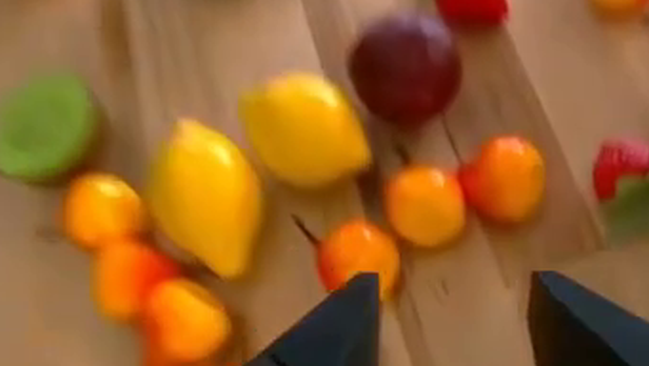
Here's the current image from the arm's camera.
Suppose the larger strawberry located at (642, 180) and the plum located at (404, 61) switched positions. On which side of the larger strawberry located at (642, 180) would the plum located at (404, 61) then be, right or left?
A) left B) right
B
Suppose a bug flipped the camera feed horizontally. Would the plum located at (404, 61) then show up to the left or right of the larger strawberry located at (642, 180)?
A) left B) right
B
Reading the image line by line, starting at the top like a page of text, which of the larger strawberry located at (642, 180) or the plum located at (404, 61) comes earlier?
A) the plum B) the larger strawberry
A
